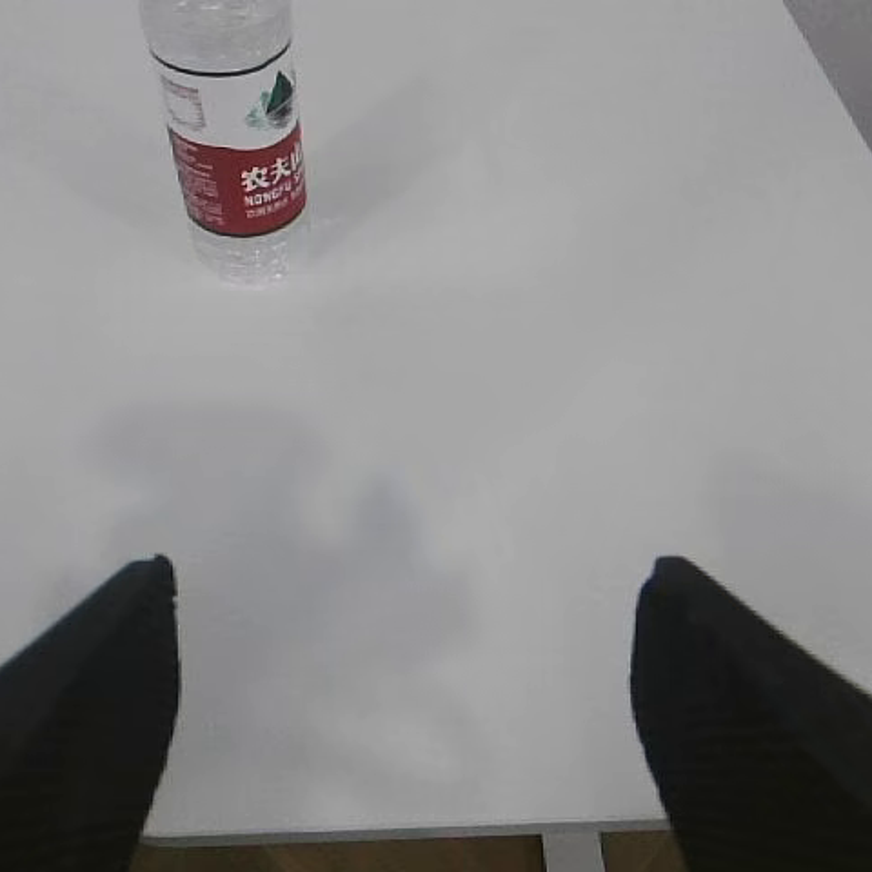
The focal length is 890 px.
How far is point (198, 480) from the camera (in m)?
0.394
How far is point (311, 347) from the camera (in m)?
0.447
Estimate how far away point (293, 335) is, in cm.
45.2
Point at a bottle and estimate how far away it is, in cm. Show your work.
Position in the image: (229, 146)
Opposite edges: (173, 143), (298, 133)
Span in the image = √((298 - 173)² + (143 - 133)²) = 125 px
Real span ≈ 5.7 cm
Depth = focal length × real span / span in the image = 890 × 5.7 / 125 = 40.6 cm
